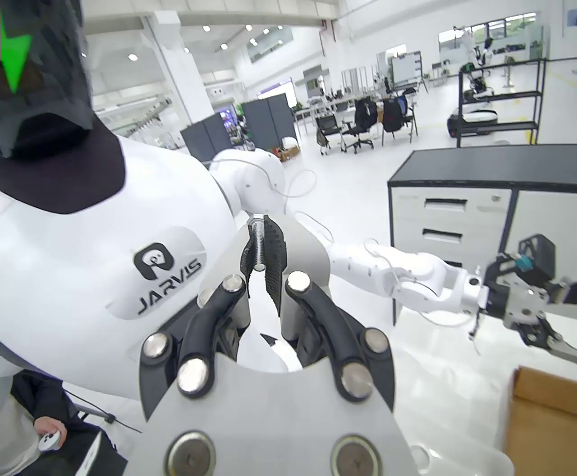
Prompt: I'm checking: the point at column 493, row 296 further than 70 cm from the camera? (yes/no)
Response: no

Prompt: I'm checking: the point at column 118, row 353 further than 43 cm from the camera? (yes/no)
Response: no

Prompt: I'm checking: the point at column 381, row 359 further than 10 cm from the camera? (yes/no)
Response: no

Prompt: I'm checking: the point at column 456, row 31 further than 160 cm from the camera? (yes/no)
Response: yes

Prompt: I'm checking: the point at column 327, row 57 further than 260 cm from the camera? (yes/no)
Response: yes

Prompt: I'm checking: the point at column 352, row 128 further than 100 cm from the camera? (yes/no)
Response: yes

